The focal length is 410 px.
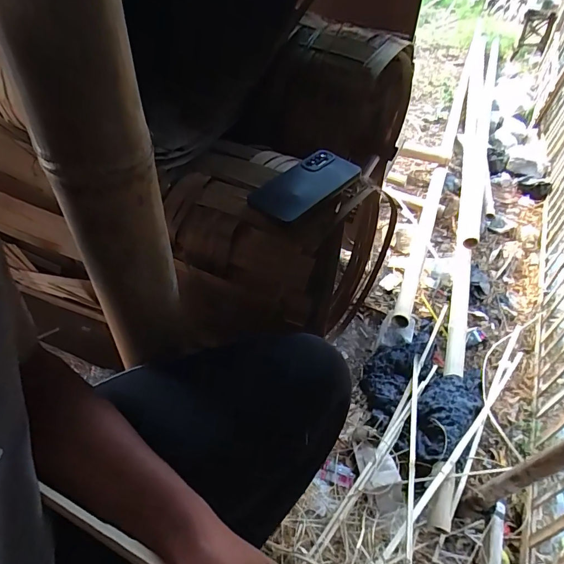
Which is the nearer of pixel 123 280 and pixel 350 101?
pixel 123 280

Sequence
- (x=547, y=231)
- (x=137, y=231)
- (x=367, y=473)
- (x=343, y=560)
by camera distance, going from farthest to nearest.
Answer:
(x=547, y=231)
(x=367, y=473)
(x=343, y=560)
(x=137, y=231)

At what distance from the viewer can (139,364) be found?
47.2 cm

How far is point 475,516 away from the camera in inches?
45.77

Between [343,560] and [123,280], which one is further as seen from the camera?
[343,560]

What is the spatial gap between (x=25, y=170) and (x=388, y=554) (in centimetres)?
113.5

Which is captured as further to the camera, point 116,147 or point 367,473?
point 367,473

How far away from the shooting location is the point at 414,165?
2661 mm

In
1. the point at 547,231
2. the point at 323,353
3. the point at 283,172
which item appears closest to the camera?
the point at 323,353

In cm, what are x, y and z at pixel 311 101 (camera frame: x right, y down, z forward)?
(6.2, -37.9, 86.8)

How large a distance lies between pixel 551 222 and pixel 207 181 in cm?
236.0

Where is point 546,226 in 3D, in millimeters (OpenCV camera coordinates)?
(1513, -318, 2343)

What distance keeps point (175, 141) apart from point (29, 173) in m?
0.213

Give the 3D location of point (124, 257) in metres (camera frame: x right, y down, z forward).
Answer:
(-0.142, -0.022, 0.370)

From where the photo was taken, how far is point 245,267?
520mm

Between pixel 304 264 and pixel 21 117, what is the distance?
1.158ft

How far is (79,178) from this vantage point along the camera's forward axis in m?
0.305

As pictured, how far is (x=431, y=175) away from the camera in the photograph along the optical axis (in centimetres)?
252.5

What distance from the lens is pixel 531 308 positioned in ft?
5.874

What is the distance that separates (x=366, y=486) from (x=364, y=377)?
14.62 inches

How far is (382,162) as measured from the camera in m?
1.189

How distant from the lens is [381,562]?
0.978 m

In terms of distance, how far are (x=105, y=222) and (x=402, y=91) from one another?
909 millimetres
